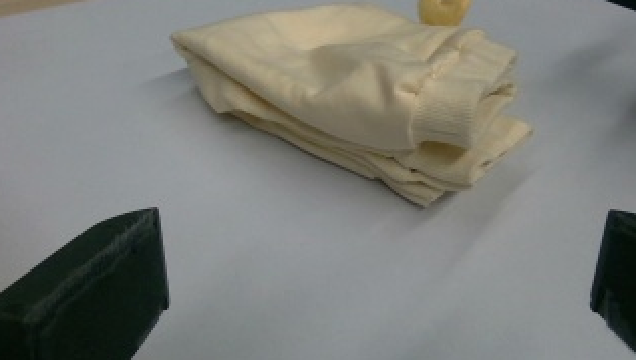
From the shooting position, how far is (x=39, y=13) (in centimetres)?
37.0

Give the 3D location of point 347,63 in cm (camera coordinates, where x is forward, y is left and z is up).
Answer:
(23.3, -1.6, 6.2)

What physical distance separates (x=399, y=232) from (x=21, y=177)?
20.8 cm

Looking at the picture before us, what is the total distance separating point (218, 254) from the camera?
0.706 ft

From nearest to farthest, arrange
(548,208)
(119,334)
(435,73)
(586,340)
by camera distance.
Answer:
(119,334) < (586,340) < (435,73) < (548,208)

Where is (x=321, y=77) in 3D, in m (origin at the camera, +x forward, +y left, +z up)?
(0.249, -0.002, 0.058)

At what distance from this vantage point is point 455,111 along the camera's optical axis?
194 mm

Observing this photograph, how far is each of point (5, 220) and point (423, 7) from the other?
0.955 ft

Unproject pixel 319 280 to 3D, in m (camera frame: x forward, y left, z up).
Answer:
(0.207, -0.001, -0.048)

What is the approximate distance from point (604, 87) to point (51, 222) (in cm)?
41.2

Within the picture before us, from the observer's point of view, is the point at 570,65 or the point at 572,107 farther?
the point at 570,65

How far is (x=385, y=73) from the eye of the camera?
0.208 m

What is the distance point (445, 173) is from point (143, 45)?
25.9 cm

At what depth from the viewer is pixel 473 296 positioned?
8.03 inches

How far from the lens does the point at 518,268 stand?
0.715ft

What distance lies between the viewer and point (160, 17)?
384 mm

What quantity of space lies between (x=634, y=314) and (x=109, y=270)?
0.286ft

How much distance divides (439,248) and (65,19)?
0.346 metres

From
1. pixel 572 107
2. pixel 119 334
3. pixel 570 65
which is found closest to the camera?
pixel 119 334

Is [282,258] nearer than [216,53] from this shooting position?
Yes

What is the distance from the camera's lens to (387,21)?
1.102 ft

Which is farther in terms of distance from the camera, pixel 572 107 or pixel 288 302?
pixel 572 107

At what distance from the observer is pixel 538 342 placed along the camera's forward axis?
18.8 cm
